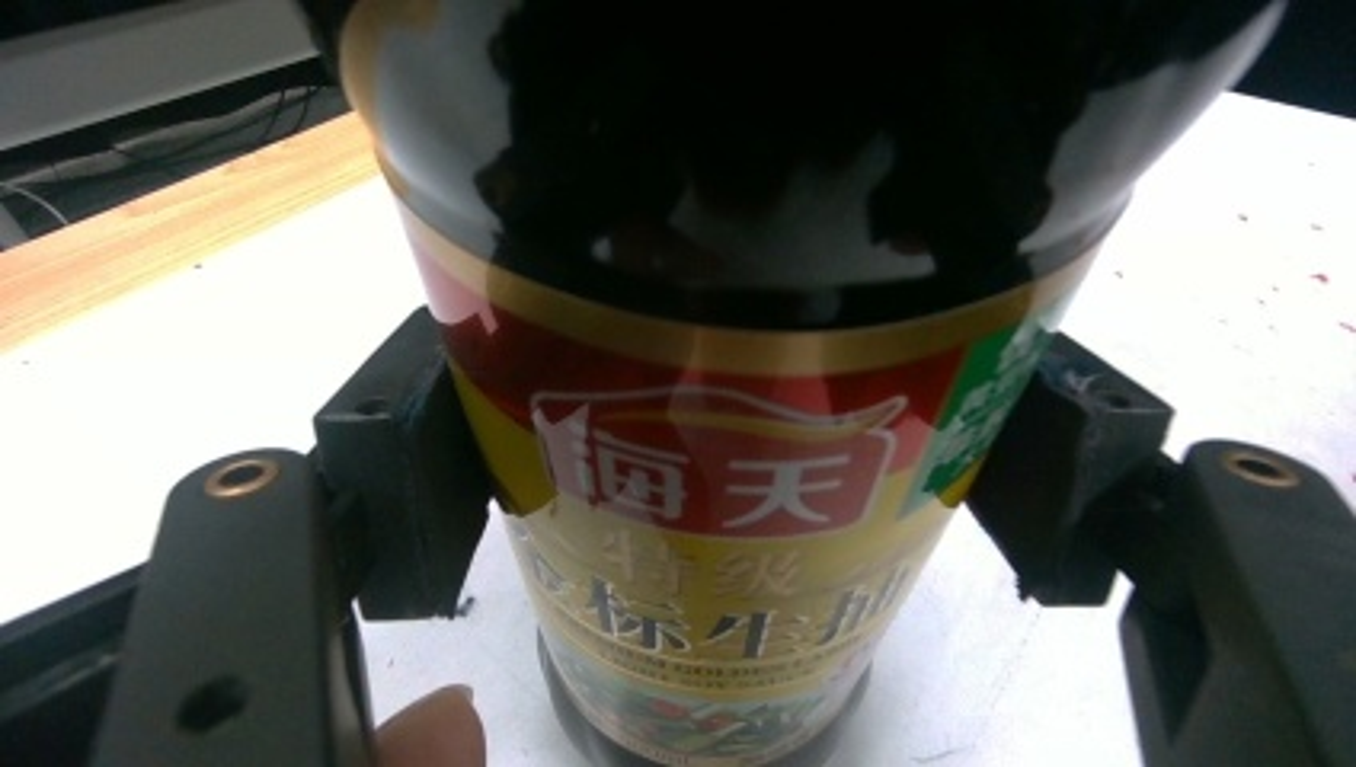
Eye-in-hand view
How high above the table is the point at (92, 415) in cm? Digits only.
0.0

